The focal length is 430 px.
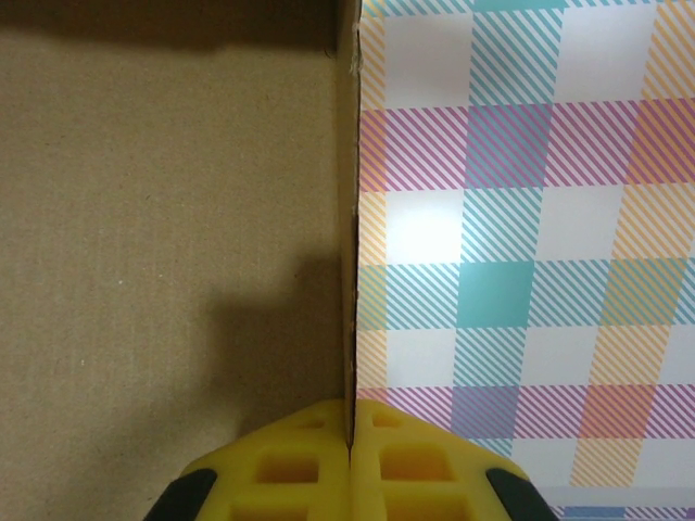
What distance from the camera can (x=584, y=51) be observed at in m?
0.43

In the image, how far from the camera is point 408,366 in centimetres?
55.8

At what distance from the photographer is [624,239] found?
0.49 metres

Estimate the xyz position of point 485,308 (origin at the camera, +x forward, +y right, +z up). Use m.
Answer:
(0.527, 0.178, -0.058)

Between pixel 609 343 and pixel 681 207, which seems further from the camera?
pixel 609 343

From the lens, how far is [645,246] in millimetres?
494

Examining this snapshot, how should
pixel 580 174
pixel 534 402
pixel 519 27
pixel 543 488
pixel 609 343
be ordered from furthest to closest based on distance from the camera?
pixel 543 488 > pixel 534 402 > pixel 609 343 > pixel 580 174 > pixel 519 27

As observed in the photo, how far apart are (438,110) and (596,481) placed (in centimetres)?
57.5

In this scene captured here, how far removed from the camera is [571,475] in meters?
0.61

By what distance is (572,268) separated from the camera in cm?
50.6

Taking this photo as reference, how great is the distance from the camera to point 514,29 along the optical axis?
423mm

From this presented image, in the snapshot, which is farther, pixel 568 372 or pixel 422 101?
pixel 568 372

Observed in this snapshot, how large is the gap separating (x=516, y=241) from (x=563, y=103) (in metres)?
0.15

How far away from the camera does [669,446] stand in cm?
59.0

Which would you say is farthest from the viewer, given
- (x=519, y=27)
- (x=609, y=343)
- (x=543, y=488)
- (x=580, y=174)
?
(x=543, y=488)

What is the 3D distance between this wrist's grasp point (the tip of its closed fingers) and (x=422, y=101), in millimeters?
418

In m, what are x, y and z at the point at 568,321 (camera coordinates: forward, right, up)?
(0.530, 0.283, -0.075)

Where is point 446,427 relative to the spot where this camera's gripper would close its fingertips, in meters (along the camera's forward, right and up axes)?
(0.499, 0.144, -0.195)

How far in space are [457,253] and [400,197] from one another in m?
0.10

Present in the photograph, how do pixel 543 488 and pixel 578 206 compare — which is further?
pixel 543 488

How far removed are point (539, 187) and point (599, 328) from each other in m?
0.20

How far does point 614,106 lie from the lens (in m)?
0.44

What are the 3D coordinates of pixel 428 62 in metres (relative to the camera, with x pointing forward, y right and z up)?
(0.435, 0.088, 0.204)

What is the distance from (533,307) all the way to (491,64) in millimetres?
287

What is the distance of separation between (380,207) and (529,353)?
27.4cm

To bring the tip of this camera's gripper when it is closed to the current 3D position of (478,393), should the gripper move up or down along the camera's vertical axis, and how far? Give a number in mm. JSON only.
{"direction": "down", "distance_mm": 141}
